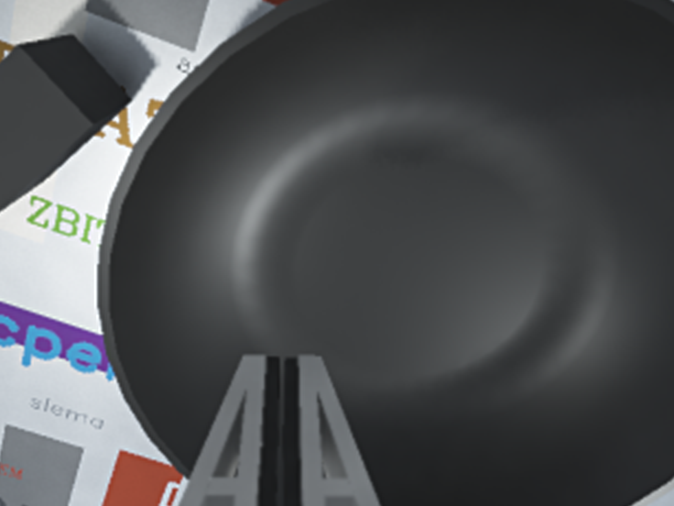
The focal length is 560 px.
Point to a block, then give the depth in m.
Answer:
[25, 122], 0.124 m

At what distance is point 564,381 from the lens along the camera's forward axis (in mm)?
182

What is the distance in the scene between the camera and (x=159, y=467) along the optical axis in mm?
210

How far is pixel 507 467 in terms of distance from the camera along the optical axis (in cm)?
18.6

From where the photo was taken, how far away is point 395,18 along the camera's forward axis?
12.1 cm

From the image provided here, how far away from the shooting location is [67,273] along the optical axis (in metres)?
0.174

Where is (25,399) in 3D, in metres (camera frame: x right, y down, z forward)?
(-0.113, 0.053, 0.196)

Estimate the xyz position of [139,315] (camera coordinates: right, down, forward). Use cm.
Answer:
(-5.4, 1.7, 14.8)

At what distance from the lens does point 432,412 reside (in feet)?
0.629

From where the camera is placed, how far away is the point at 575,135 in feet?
0.487

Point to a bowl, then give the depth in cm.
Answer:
(470, 243), 16.7 cm

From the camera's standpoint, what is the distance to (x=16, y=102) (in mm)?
122
